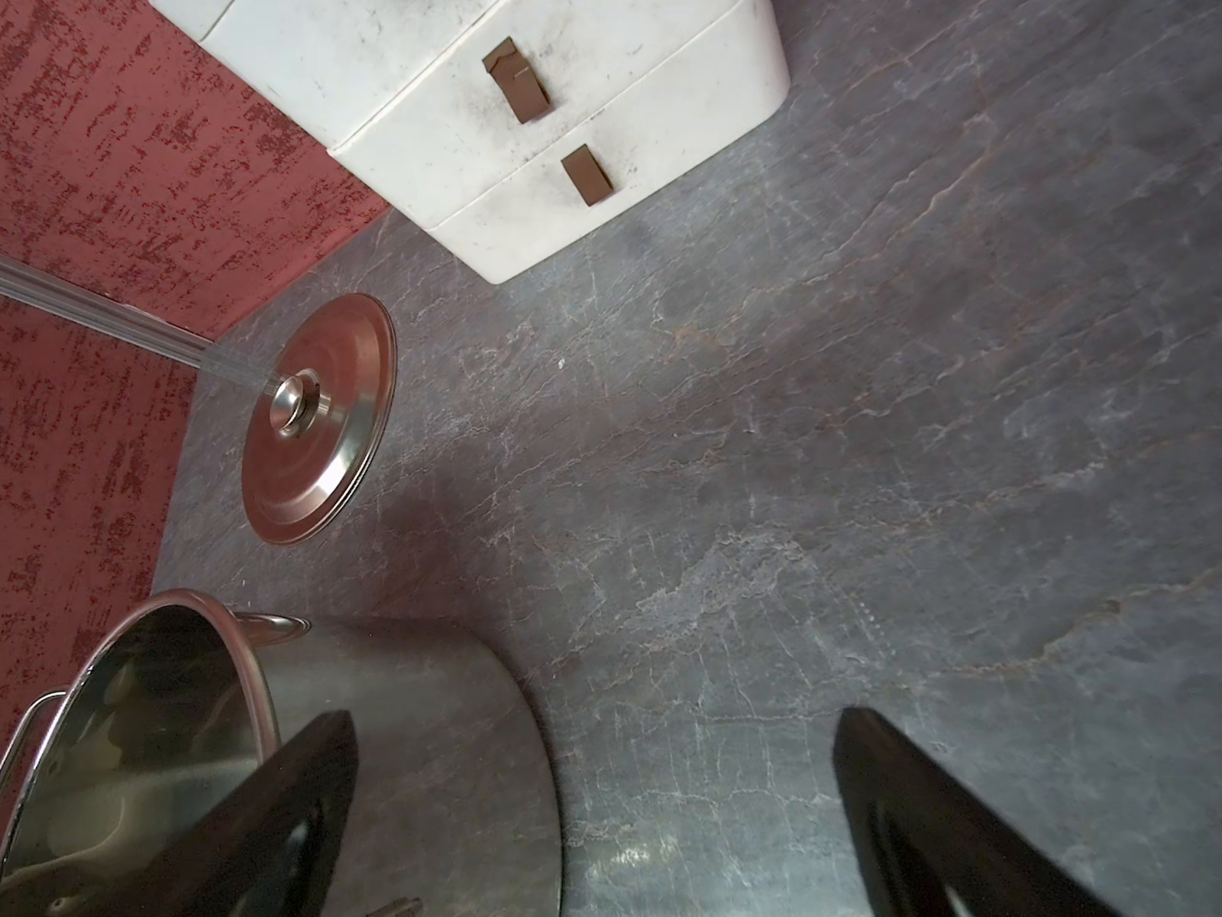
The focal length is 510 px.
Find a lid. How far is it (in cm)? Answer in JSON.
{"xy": [318, 418], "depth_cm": 52.3}
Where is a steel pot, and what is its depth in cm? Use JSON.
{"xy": [181, 704], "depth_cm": 32.6}
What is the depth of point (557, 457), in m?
0.36
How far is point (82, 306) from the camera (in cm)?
70.3
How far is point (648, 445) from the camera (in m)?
0.33
